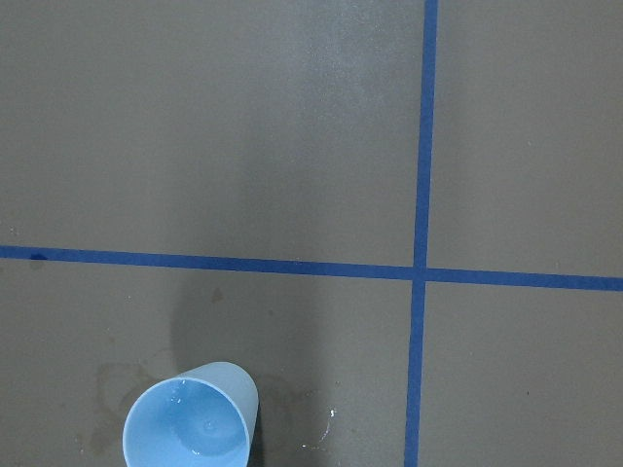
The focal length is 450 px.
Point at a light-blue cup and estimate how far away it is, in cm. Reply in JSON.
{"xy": [193, 420], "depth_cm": 33.5}
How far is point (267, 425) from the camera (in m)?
0.344
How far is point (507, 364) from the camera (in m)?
0.332
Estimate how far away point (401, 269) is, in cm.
34.0
